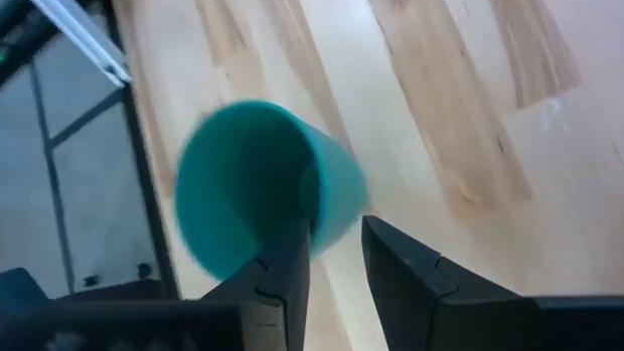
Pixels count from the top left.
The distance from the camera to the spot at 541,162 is 6.9 inches.
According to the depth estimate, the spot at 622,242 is 6.3 inches from the camera.
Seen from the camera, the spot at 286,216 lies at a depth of 8.7 inches.
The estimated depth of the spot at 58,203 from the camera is 67.4 inches.
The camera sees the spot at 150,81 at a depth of 12.0 inches.
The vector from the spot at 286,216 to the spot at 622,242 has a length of 7.1 inches.
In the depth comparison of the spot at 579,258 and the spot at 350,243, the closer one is the spot at 579,258.
